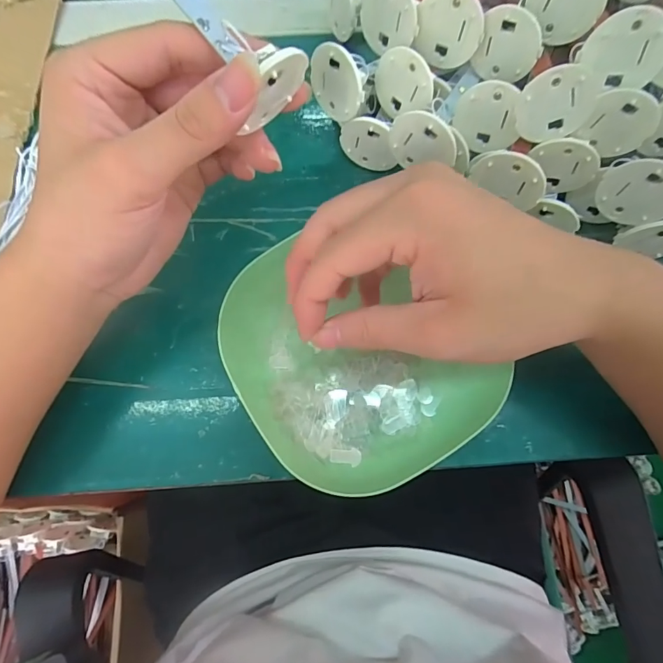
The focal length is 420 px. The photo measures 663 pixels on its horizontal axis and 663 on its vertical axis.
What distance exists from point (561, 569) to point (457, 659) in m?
0.675

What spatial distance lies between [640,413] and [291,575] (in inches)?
12.28

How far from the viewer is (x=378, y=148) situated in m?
0.258

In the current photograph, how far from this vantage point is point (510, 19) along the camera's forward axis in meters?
0.225

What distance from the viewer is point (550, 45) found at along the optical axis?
0.800 ft

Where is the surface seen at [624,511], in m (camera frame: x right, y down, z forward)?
(0.261, 0.161, 0.377)

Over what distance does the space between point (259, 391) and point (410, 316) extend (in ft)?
0.350

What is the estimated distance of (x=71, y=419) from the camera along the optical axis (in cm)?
24.2

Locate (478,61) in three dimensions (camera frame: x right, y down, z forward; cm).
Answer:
(8.6, -15.9, 24.8)

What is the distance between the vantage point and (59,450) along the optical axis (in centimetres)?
23.7

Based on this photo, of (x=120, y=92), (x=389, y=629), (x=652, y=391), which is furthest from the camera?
(x=389, y=629)

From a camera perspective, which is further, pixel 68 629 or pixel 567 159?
pixel 68 629

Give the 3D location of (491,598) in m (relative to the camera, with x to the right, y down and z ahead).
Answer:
(0.139, 0.232, 0.367)

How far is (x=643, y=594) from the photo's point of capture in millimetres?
371

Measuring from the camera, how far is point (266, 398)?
0.774 ft

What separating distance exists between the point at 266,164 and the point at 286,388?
4.72 inches

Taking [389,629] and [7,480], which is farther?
[389,629]

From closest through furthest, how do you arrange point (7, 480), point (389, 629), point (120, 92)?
point (120, 92) → point (7, 480) → point (389, 629)

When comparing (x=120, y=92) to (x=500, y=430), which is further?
(x=500, y=430)

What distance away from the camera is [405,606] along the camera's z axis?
1.057ft

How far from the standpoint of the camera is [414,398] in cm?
24.2

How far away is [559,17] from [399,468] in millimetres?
263

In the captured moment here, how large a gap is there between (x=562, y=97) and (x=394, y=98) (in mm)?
89
